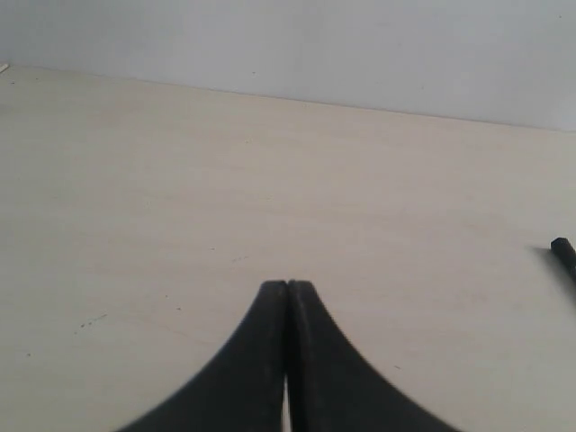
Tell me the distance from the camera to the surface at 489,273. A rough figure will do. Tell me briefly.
About 400 mm from the camera.

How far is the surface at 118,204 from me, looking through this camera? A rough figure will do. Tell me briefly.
416 mm from the camera.

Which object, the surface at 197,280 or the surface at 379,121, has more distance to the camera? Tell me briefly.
The surface at 379,121 is the farther one.

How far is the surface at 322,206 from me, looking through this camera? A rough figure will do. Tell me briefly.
Somewhere near 452 mm.

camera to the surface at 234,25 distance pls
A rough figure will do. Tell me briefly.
604 mm or so.

